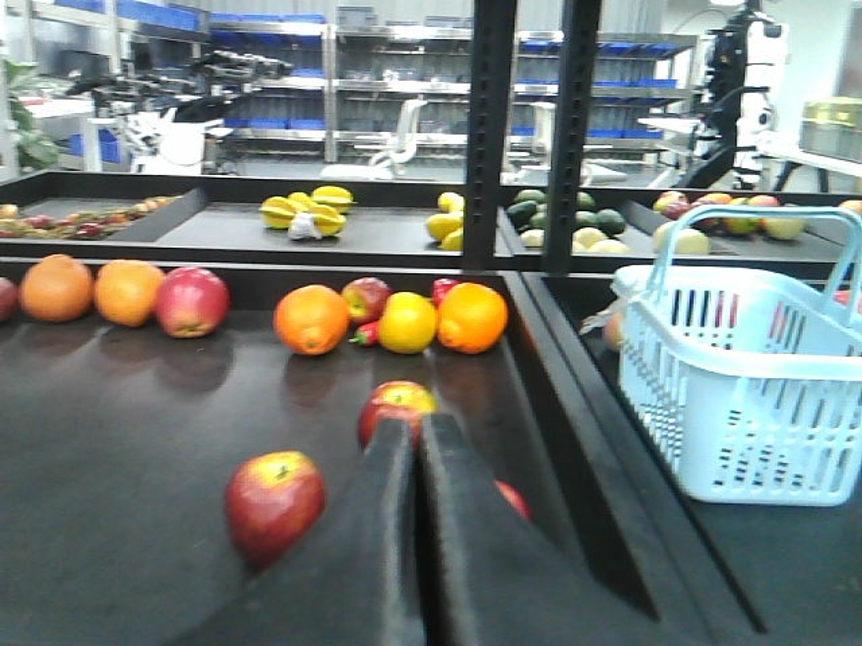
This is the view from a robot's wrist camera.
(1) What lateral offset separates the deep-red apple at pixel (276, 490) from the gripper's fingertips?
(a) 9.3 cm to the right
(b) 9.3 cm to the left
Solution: (b)
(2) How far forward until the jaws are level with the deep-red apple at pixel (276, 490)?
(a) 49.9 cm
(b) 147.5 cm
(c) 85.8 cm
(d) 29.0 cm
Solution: (d)
